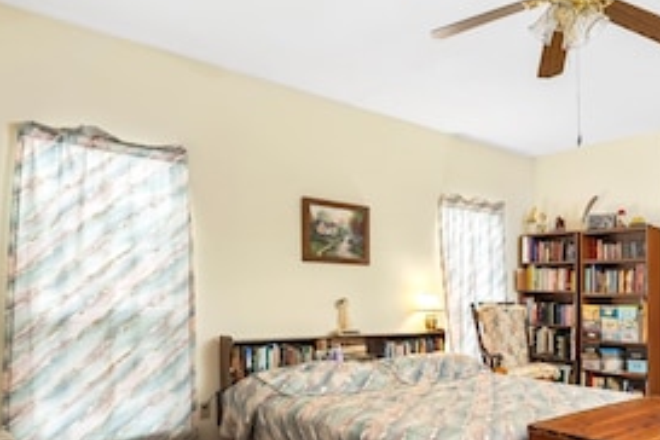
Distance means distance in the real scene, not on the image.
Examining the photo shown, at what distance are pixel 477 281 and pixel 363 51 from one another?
250 cm

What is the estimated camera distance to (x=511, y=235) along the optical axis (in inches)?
231

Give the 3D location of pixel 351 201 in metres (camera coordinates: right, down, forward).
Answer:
(0.24, -0.12, 4.95)

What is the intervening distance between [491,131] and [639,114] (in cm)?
132

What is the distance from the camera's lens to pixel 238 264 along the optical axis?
4.44m

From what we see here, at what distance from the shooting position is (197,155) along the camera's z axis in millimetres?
4416

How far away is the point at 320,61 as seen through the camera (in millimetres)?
4237

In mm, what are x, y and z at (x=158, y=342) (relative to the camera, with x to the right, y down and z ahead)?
(-1042, 830, 4068)

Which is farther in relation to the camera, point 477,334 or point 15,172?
point 477,334

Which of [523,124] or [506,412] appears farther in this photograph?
[523,124]

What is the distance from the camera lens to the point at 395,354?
4.73m

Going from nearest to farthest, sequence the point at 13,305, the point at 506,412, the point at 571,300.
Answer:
the point at 506,412
the point at 13,305
the point at 571,300

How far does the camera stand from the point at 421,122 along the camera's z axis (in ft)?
17.4

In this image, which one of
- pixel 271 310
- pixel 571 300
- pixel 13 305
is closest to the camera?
pixel 13 305

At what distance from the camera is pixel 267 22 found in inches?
149

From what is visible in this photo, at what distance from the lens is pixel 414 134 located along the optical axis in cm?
537

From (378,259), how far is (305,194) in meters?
0.81

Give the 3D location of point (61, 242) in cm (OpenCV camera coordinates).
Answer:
(-149, 19, 396)

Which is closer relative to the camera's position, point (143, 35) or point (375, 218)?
point (143, 35)

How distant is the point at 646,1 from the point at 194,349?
137 inches

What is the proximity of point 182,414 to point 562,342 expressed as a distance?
352 cm

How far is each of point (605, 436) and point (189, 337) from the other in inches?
113

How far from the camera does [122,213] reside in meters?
4.13
